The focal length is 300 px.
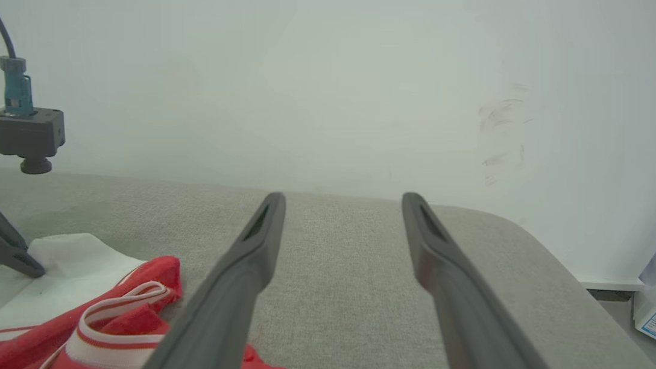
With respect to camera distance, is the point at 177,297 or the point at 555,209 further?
the point at 555,209

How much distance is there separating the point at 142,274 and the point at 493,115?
1.949ft

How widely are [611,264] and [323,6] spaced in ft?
3.008

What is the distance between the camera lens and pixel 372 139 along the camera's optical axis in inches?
22.79

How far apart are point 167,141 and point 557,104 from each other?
0.768 metres

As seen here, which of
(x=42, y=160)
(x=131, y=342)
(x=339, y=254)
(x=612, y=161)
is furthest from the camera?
(x=612, y=161)

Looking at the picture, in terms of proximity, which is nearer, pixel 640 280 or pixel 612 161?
pixel 612 161

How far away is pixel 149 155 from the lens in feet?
2.016

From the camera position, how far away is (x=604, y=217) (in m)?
0.638

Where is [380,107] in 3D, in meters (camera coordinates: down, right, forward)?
(-0.147, 0.100, 0.550)

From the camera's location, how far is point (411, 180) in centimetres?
61.6

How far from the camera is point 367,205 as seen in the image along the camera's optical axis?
1.378ft

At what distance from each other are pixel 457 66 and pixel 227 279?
560 mm

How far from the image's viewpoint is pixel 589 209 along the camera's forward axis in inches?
24.78

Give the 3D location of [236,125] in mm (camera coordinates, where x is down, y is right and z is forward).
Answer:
(-115, -178, 578)

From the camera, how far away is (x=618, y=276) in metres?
0.715

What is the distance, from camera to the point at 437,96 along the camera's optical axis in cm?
53.6

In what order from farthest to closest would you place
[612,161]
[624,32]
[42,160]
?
[612,161] > [624,32] > [42,160]

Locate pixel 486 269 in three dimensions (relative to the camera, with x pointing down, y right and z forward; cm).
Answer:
(9.3, 17.4, 31.4)

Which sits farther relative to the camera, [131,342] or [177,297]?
[177,297]

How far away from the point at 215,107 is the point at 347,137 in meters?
0.258

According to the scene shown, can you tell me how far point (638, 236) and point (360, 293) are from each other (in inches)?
32.81

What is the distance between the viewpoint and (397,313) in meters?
0.248
